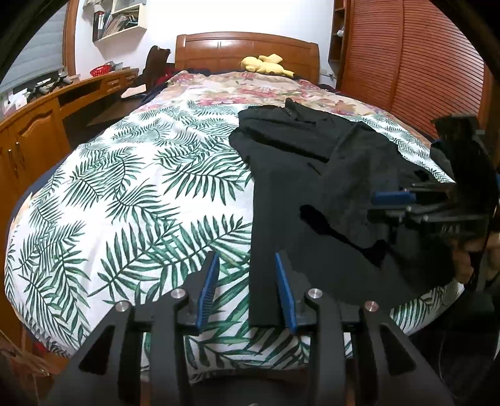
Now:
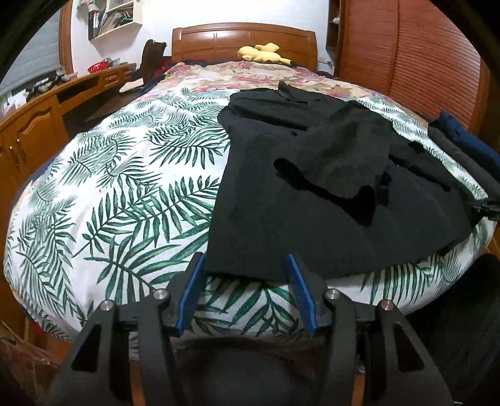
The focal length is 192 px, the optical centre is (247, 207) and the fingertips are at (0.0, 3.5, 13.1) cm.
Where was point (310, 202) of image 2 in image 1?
[330, 245]
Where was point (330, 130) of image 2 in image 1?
[344, 163]
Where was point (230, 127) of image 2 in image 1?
[248, 158]
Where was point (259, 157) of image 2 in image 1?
[281, 196]
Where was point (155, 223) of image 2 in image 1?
[183, 269]
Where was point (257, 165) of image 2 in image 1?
[280, 206]
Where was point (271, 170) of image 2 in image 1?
[294, 212]
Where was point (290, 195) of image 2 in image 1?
[311, 238]
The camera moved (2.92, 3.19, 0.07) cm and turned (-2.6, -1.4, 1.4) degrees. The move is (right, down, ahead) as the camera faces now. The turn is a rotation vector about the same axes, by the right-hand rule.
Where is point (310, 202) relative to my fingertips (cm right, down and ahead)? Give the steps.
Same point in image 1: (330, 245)
Lens distortion: too large to triangulate
Depth by eye ≈ 15.3 cm
Right of the camera ≈ 5.2 cm
Down from the camera ≈ -0.4 cm
From the fingertips = (right, down, depth) - fingertips = (5.2, -0.4, 15.3) - (0.0, 3.5, 13.1) = (5.2, -3.9, 2.2) cm
Between the fingers? no
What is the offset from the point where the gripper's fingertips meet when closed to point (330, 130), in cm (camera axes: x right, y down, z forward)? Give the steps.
Same point in image 1: (344, 163)
Lens distortion: too large to triangulate
Depth by eye ≈ 21.2 cm
Right of the camera ≈ 10.4 cm
Down from the camera ≈ -9.7 cm
From the fingertips = (right, down, depth) - fingertips = (10.4, -9.7, 21.2) - (0.0, 3.5, 13.1) = (10.4, -13.2, 8.1) cm
Between the fingers? no
